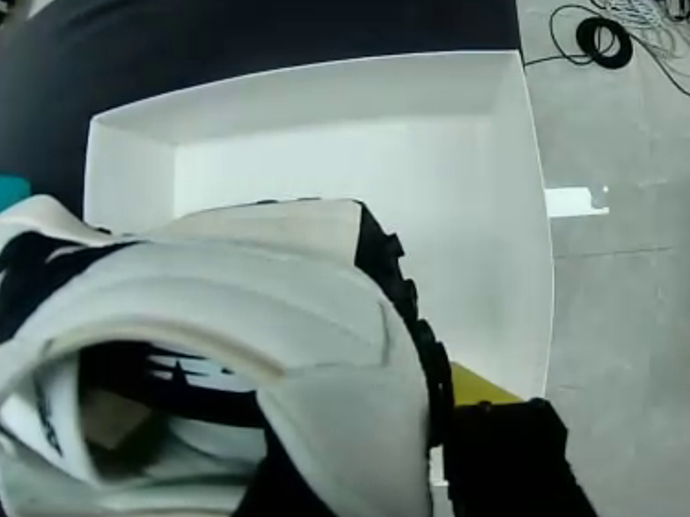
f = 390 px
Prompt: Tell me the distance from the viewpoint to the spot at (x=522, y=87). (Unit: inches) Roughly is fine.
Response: Around 8 in.

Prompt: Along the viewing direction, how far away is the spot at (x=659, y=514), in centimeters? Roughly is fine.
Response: Around 100 cm.

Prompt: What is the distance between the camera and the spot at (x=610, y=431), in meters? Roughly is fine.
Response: Around 1.04 m.

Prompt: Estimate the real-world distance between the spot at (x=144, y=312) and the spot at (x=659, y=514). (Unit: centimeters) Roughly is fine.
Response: Around 204 cm.

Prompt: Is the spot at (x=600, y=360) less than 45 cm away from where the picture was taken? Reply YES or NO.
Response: NO.

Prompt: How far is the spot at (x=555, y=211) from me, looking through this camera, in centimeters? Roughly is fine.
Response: Around 103 cm.

